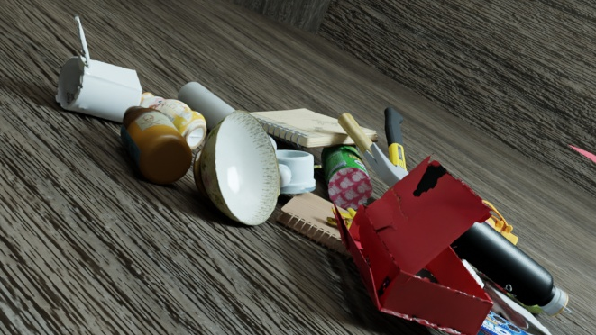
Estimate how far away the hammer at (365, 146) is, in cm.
135.2
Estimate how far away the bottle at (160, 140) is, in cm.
107.7
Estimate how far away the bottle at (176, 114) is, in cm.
120.6
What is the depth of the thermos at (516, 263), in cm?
119.7
